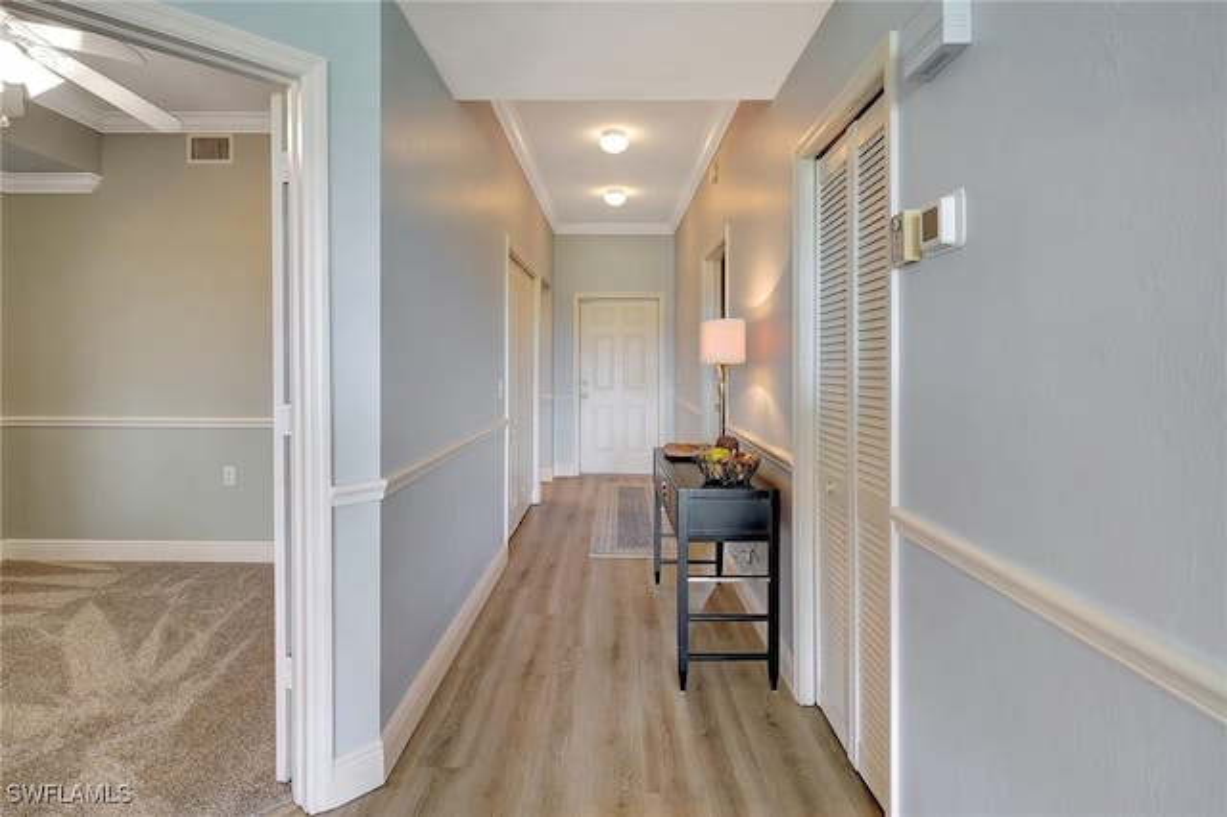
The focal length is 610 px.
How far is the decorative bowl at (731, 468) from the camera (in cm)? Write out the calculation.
Edge pixels: (695, 461), (758, 471)
Actual span: about 24.9 cm
Span in pixels = sqrt((758 - 695)^2 + (471 - 461)^2) = 64 px
Distance = focal length * actual span / span in pixels = 610 * 24.9 / 64 = 237.3 cm
